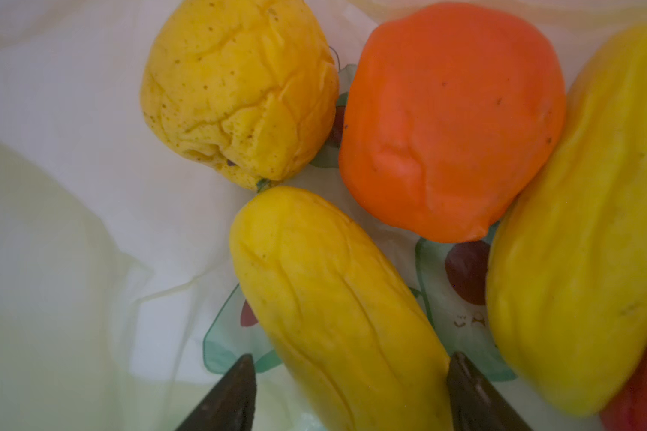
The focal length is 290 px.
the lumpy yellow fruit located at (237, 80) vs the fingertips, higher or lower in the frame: Higher.
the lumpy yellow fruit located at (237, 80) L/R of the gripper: Left.
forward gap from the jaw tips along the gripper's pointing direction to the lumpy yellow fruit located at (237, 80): 35 millimeters.
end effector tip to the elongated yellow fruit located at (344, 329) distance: 15 millimeters.
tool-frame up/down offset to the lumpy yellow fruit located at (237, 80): Up by 80 millimeters.
